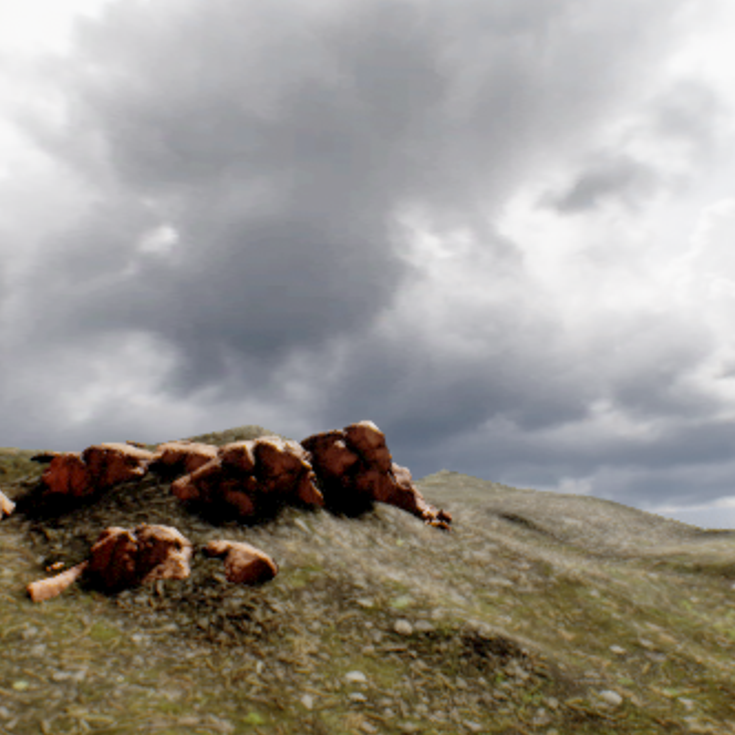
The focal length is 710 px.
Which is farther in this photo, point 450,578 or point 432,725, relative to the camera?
point 450,578

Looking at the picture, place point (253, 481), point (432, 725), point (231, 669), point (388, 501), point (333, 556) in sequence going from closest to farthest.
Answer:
point (432, 725)
point (231, 669)
point (333, 556)
point (253, 481)
point (388, 501)

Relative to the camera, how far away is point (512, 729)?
39.1m

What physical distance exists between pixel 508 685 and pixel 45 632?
25.8 metres

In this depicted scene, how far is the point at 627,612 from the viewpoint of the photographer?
54.2 metres

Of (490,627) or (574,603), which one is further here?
(574,603)

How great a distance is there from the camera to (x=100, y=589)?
48903 mm

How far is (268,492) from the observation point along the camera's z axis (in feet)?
193

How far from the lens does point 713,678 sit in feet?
148

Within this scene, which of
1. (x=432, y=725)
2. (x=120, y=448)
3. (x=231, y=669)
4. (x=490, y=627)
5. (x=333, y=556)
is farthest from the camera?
(x=120, y=448)

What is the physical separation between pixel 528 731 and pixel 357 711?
8874mm

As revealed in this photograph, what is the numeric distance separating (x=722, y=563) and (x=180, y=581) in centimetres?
4950

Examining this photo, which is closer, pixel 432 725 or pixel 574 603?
pixel 432 725

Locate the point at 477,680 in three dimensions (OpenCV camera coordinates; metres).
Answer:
(6.63, 17.44, 42.67)

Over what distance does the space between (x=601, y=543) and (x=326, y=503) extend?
3677 cm

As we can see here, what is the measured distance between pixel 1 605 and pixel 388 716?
23210mm

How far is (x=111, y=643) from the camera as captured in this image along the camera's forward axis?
43342 mm

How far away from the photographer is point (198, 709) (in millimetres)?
37843

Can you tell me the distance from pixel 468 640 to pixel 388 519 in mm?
19033

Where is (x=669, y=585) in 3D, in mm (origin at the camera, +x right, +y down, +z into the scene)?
(26434, 18504, 61609)

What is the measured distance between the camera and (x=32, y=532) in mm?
56767

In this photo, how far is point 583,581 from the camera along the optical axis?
192 feet

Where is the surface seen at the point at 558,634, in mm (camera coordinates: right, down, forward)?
(13324, 17671, 49603)
